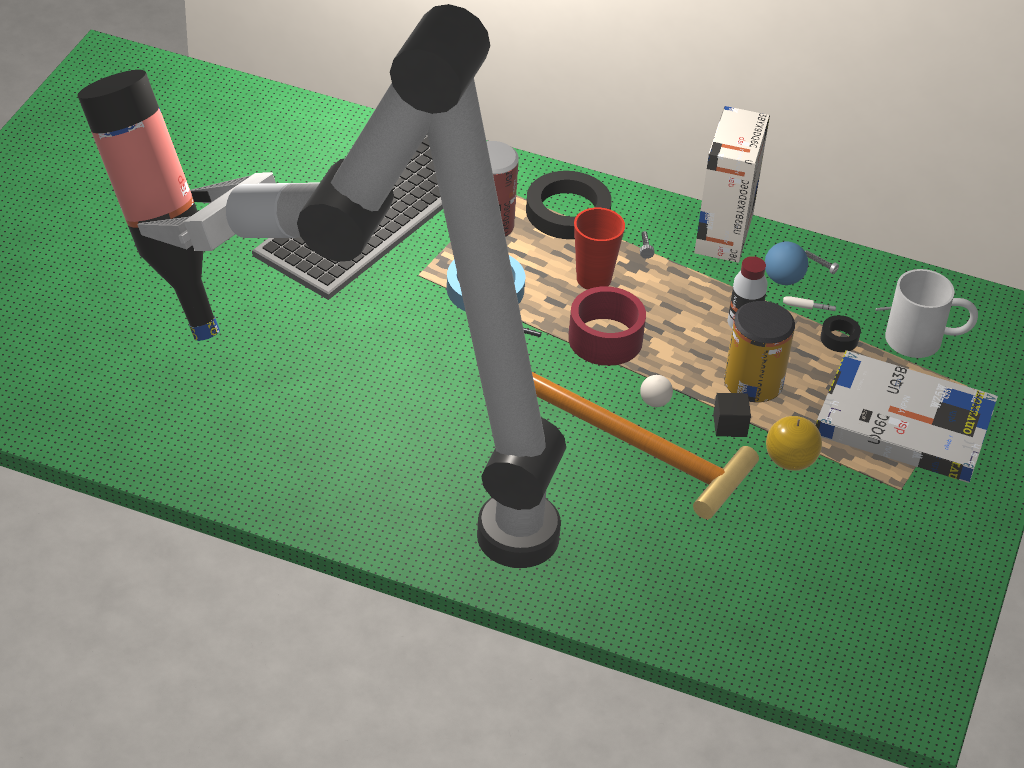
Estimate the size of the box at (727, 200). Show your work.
Real span ≈ 19.6 cm
Edge pixels: (718, 257), (743, 110)
Span in the image = √((743 - 718)² + (257 - 110)²) = 149 px
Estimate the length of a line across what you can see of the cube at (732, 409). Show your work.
Real span ≈ 5.2 cm
Edge pixels: (732, 393), (732, 436)
Span in the image = 436 - 393 = 43 px
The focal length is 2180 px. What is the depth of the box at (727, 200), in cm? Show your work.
Distance = focal length × real span / span in the image = 2180 × 19.6 / 149 = 286.8 cm
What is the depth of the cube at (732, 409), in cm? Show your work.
Distance = focal length × real span / span in the image = 2180 × 5.2 / 43 = 263.6 cm
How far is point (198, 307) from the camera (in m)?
2.395
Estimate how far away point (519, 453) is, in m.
2.378
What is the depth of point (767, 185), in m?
3.296
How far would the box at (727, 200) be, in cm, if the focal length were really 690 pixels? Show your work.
Distance = focal length × real span / span in the image = 690 × 19.6 / 149 = 90.8 cm
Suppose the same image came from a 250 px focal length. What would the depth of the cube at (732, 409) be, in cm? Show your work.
Distance = focal length × real span / span in the image = 250 × 5.2 / 43 = 30.2 cm
